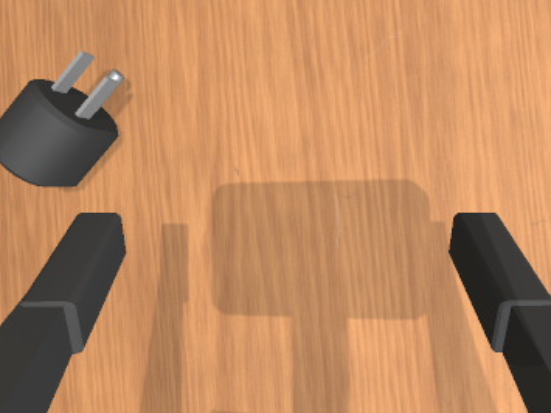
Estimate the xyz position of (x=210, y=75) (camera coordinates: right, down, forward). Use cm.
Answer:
(-2.3, -4.6, 20.6)

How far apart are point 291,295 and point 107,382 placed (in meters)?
0.077

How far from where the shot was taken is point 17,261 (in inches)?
9.12

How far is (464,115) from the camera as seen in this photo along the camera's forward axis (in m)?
0.181

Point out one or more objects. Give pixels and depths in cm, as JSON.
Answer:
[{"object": "plug", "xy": [56, 129], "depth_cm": 18.5}]

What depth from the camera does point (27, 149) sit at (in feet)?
0.613

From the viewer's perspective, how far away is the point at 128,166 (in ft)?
0.711

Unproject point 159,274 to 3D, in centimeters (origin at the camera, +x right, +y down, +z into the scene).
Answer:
(-4.1, 2.4, 21.4)

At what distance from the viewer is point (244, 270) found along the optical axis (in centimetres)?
20.4

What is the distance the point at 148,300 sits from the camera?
0.215 metres

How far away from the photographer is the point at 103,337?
0.221 meters

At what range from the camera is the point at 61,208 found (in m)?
0.225
